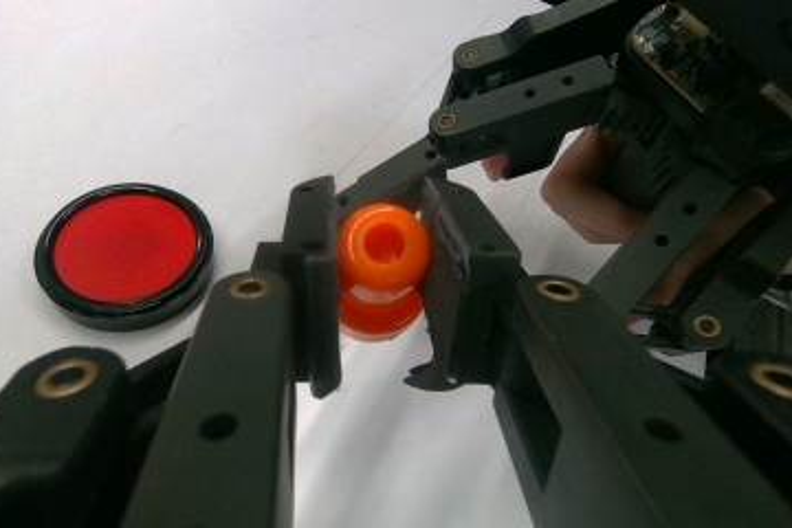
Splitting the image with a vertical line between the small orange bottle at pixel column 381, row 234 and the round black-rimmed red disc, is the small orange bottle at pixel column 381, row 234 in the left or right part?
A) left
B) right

B

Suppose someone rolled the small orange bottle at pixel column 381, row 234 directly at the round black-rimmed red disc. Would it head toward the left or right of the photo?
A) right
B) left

B

